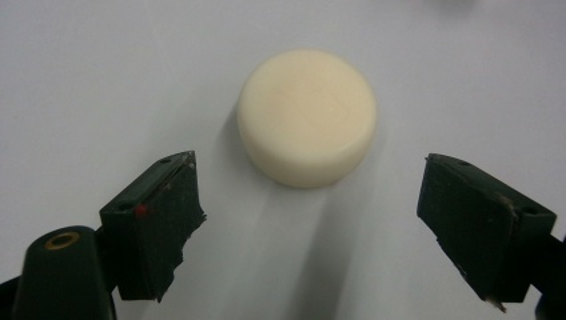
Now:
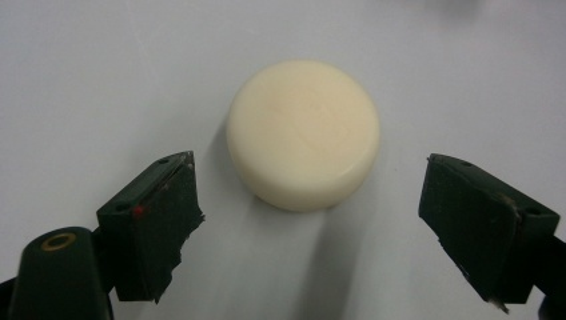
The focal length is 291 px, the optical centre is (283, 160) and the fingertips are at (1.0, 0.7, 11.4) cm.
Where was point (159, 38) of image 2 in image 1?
[175, 34]
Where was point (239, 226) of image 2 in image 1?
[246, 209]
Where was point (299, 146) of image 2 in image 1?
[302, 124]
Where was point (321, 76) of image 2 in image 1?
[323, 64]
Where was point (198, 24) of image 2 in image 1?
[210, 21]
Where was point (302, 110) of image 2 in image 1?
[305, 93]
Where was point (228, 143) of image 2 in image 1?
[239, 124]
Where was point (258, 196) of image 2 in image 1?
[264, 173]
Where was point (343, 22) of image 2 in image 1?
[345, 17]
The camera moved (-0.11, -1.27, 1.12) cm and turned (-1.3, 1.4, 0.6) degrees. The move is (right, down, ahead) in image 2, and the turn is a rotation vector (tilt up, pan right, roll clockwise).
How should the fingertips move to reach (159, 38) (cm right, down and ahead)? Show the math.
Match in image 1: (175, 34)
Lens distortion: small
Corrected for the turn = (175, 34) rotated by (1.3, -1.4, -0.6) degrees = (164, 26)
Disparity in y = 26 - 38 = -12 px
Pixels from centre = 26 - 160 = -134 px
Depth = (focal length · move down - pixels from centre · move ahead) / disparity = (291 · (-1.27) - (-134) · 1.12) / (-12) = (-369.57 - (-150.08)) / (-12) = -219.49 / (-12) = 18.3 cm
Right of the camera ≈ -7.9 cm
Down from the camera ≈ -7.8 cm
From the fingertips = (right, down, depth) - fingertips = (-7.9, -7.8, 18.3) - (1.0, 0.7, 11.4) = (-8.9, -8.5, 6.9) cm
Between the fingers? no
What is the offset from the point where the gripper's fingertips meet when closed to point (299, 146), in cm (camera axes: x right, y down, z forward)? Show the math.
Match in image 1: (302, 124)
Lens distortion: small
Corrected for the turn = (302, 124) rotated by (1.3, -1.4, -0.6) degrees = (295, 117)
Disparity in y = 117 - 146 = -29 px
Pixels from centre = 117 - 160 = -43 px
Depth = (focal length · move down - pixels from centre · move ahead) / disparity = (291 · (-1.27) - (-43) · 1.12) / (-29) = (-369.57 - (-48.16)) / (-29) = -321.41 / (-29) = 11.1 cm
Right of the camera = (x - centre x) · depth / focal length = (299 - 283) · 11.1 / 291 = 0.6 cm
Down from the camera = (y - centre y) · depth / focal length = (146 - 160) · 11.1 / 291 = -0.5 cm
From the fingertips = (right, down, depth) - fingertips = (0.6, -0.5, 11.1) - (1.0, 0.7, 11.4) = (-0.4, -1.2, -0.3) cm
Between the fingers? maybe
